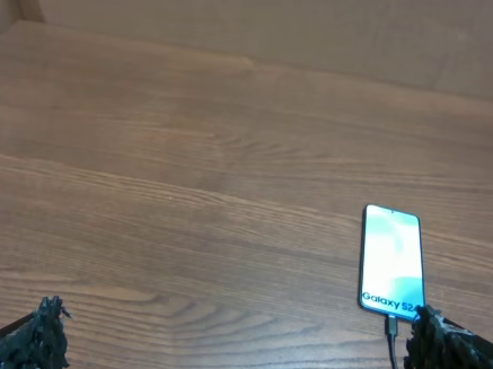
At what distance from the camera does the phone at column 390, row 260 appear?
about 45.9 centimeters
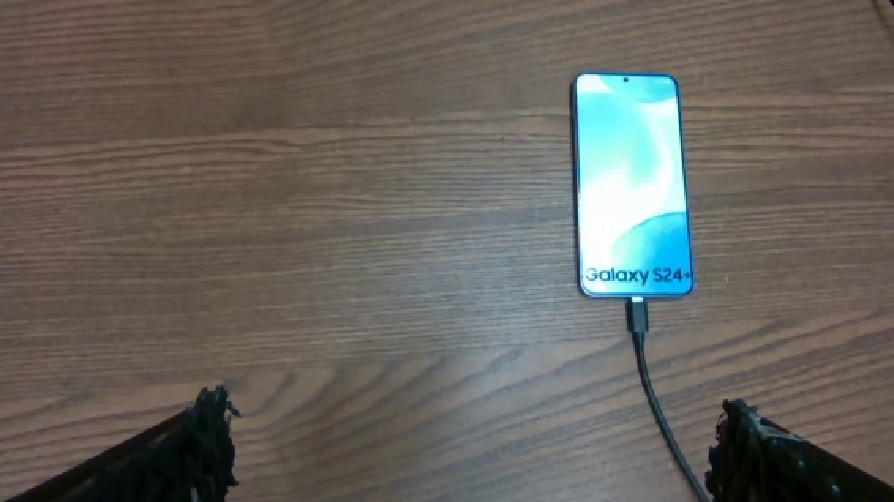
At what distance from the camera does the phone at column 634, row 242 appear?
about 33.9 centimeters
